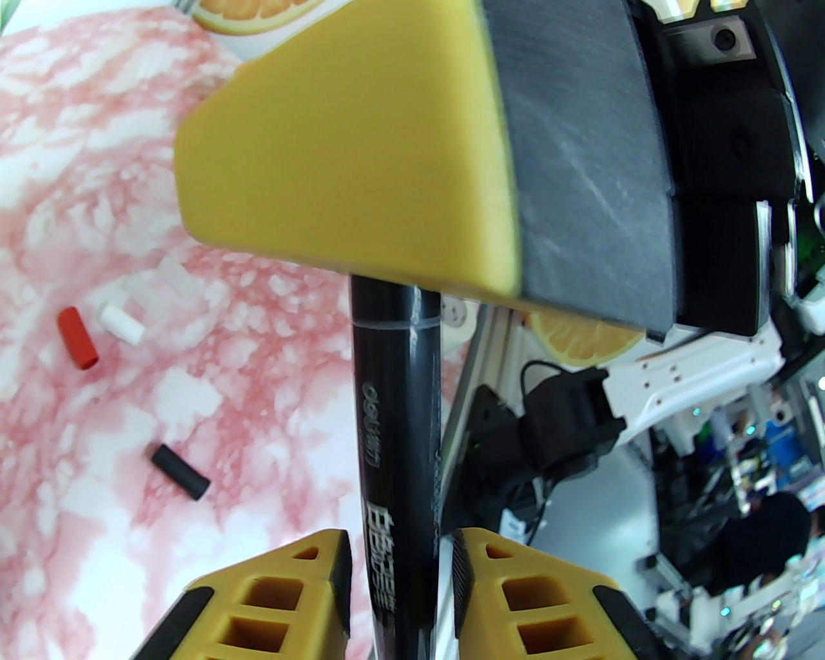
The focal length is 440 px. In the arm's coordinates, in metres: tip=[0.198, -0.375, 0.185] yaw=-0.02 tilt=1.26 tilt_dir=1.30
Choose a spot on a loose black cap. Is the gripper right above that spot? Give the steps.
Loose black cap: at (180, 479)
Where the gripper would land: (185, 572)
Offset right in the image ≈ -0.013 m
Offset up in the image ≈ 0.053 m
Image right, in the arm's axes = (cos(yaw), sin(yaw)) = (cos(-0.02), sin(-0.02)) = (1.000, -0.020)
Image up, in the arm's axes = (-sin(yaw), cos(yaw)) = (0.020, 1.000)
Move = offset right · image right + offset up · image up = -0.013 · (1.000, -0.020) + 0.053 · (0.020, 1.000) = (-0.012, 0.053) m
New position = tip + move = (0.198, -0.375) + (-0.012, 0.053) = (0.186, -0.322) m
Length of the move = √((-0.012)² + 0.053²) = 0.054 m
Lined up (within 0.02 m)? 0.054 ≥ 0.02, so no
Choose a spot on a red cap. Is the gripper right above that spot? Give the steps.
Red cap: at (77, 338)
Where the gripper would land: (185, 572)
Offset right in the image ≈ -0.102 m
Offset up in the image ≈ 0.109 m
Image right, in the arm's axes = (cos(yaw), sin(yaw)) = (cos(-0.02), sin(-0.02)) = (1.000, -0.020)
Image up, in the arm's axes = (-sin(yaw), cos(yaw)) = (0.020, 1.000)
Move = offset right · image right + offset up · image up = -0.102 · (1.000, -0.020) + 0.109 · (0.020, 1.000) = (-0.100, 0.111) m
New position = tip + move = (0.198, -0.375) + (-0.100, 0.111) = (0.098, -0.264) m
Length of the move = √((-0.100)² + 0.111²) = 0.149 m
Lined up (within 0.02 m)? 0.149 ≥ 0.02, so no
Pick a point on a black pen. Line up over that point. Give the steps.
Black pen: at (392, 418)
Where the gripper would land: (185, 572)
Offset right in the image ≈ -0.021 m, after correcting for the viewing angle (in raw pixels, the point is right of the landing spot)
Offset up in the image ≈ 0.010 m
Image right, in the arm's axes = (cos(yaw), sin(yaw)) = (cos(-0.02), sin(-0.02)) = (1.000, -0.020)
Image up, in the arm's axes = (-sin(yaw), cos(yaw)) = (0.020, 1.000)
Move = offset right · image right + offset up · image up = -0.021 · (1.000, -0.020) + 0.010 · (0.020, 1.000) = (-0.021, 0.010) m
New position = tip + move = (0.198, -0.375) + (-0.021, 0.010) = (0.177, -0.365) m
Length of the move = √((-0.021)² + 0.010²) = 0.023 m
Lined up before the move (within 0.02 m)? 0.023 ≥ 0.02, so no
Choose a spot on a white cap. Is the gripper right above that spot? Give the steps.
White cap: at (122, 321)
Where the gripper would land: (185, 572)
Offset right in the image ≈ -0.079 m
Offset up in the image ≈ 0.134 m
Image right, in the arm's axes = (cos(yaw), sin(yaw)) = (cos(-0.02), sin(-0.02)) = (1.000, -0.020)
Image up, in the arm's axes = (-sin(yaw), cos(yaw)) = (0.020, 1.000)
Move = offset right · image right + offset up · image up = -0.079 · (1.000, -0.020) + 0.134 · (0.020, 1.000) = (-0.076, 0.136) m
New position = tip + move = (0.198, -0.375) + (-0.076, 0.136) = (0.122, -0.239) m
Length of the move = √((-0.076)² + 0.136²) = 0.156 m
Lined up (within 0.02 m)? 0.156 ≥ 0.02, so no
